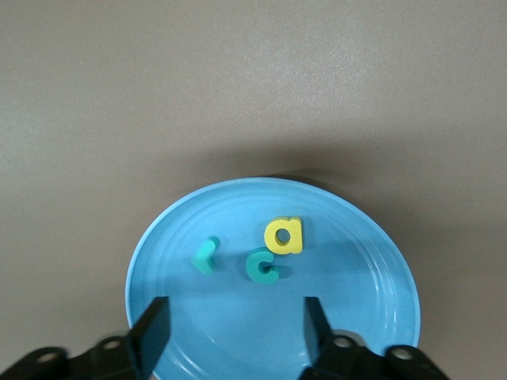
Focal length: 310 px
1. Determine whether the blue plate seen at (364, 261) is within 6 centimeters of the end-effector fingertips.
no
